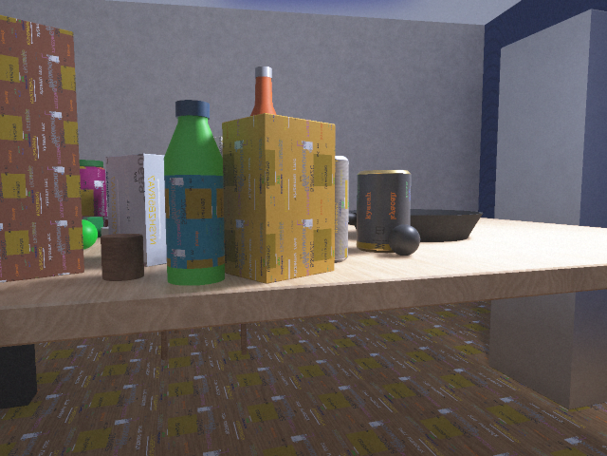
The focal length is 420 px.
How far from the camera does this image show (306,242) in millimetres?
403

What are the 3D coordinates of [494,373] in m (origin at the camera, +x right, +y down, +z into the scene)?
(0.844, 0.643, 1.846)

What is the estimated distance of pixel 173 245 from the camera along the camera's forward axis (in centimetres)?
36.7

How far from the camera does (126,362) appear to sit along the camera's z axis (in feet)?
6.48

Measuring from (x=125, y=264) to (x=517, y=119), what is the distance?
5.808ft

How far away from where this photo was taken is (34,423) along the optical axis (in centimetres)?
145.6

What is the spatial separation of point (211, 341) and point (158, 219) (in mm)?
1916

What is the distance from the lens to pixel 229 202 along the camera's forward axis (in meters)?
0.41

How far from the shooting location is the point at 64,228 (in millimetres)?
410

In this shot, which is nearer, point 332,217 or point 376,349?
point 332,217

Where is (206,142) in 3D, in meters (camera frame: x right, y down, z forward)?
(-0.085, -0.075, 0.367)

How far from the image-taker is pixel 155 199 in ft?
1.51

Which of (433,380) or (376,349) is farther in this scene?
(376,349)

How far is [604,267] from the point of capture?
1.556ft

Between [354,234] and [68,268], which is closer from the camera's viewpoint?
[68,268]

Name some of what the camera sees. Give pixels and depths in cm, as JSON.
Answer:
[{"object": "bottle", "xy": [193, 199], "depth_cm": 36.0}, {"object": "can", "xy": [381, 207], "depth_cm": 55.2}, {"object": "box", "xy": [278, 198], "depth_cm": 37.5}, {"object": "ball", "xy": [404, 239], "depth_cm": 51.5}]

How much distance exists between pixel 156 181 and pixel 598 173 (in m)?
1.59

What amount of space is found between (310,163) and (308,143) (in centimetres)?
1.9
